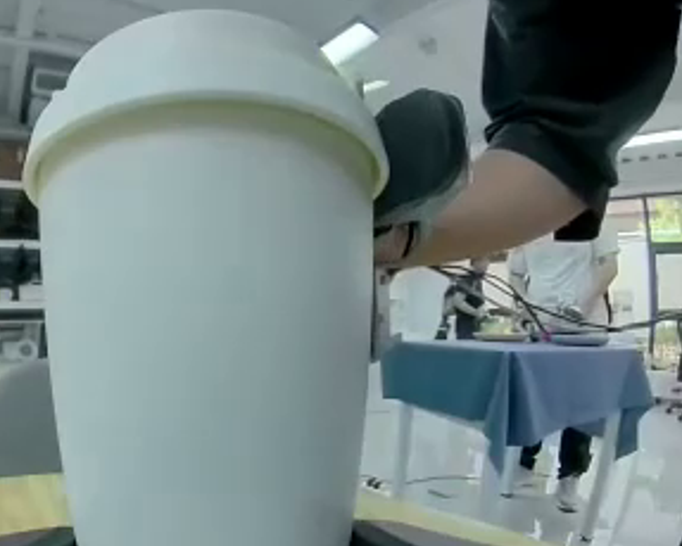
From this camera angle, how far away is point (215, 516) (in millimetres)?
47

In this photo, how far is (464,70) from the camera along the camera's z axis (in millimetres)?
3029

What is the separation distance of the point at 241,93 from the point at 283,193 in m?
0.019

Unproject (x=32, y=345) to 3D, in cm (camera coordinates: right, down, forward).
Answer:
(-197.9, 41.2, 173.4)

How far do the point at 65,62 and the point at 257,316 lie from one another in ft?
10.127

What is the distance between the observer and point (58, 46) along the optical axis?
1719 mm

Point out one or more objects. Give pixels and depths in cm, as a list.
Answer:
- white bottle (205, 376): 5.0 cm

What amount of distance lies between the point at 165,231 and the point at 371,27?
2.537m

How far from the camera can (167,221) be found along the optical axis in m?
0.051

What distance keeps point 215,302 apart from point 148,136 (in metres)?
0.030

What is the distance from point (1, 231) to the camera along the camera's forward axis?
1.722 metres

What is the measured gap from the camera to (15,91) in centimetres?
192.4

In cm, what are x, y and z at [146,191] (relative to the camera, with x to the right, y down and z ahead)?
(-2.9, -1.4, 5.1)

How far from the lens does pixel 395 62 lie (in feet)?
9.487

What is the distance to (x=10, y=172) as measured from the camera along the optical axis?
210.5 cm
